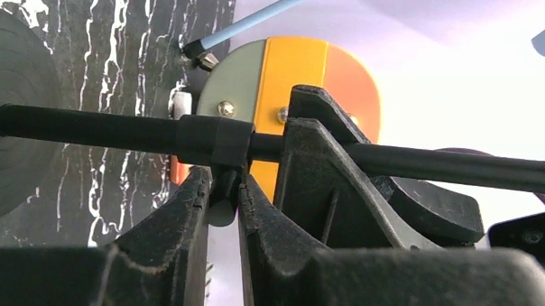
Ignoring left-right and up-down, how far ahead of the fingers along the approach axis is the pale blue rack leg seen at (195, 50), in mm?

312 millimetres from the fingertips.

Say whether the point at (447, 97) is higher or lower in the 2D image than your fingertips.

In the 2D image, the point at (447, 97) appears higher than the fingertips.

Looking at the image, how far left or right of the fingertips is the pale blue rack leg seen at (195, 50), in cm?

4.0 centimetres left to line up with the pale blue rack leg seen at (195, 50).

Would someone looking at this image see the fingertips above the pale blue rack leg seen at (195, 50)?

No.

